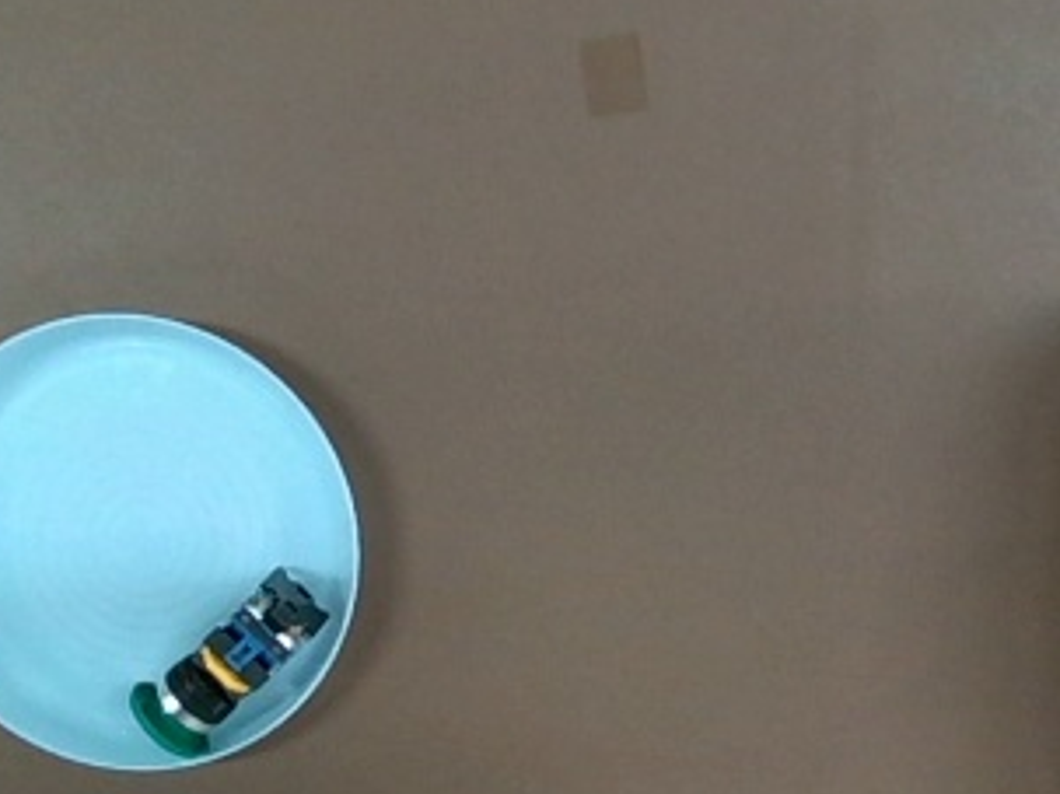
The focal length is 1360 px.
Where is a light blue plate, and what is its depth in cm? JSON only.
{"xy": [117, 470], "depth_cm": 55.2}
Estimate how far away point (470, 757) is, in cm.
57.0
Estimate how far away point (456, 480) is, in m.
0.55
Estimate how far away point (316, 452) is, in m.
0.55
